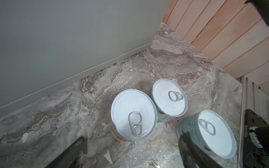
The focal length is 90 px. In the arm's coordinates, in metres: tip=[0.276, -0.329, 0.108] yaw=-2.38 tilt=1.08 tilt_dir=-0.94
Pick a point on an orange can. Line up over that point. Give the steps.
Orange can: pixel (134, 115)
Going straight down, the gripper lands at: (118, 147)
Error right in the image ~ 0.013 m
Error up in the image ~ 0.037 m
Image right, in the arm's axes = (cos(yaw), sin(yaw)) = (cos(-2.38), sin(-2.38)) = (-0.724, -0.690)
Image up, in the arm's axes = (-sin(yaw), cos(yaw)) = (0.690, -0.724)
Move = error right * image right + error up * image up = 0.013 * (-0.724, -0.690) + 0.037 * (0.690, -0.724) = (0.016, -0.036) m
Target = tip + move = (0.276, -0.329) + (0.016, -0.036) = (0.292, -0.365) m
Length of the move = sqrt(0.016**2 + (-0.036)**2) = 0.039 m
Lined up already (within 0.02 m)? 0.039 >= 0.02, so no
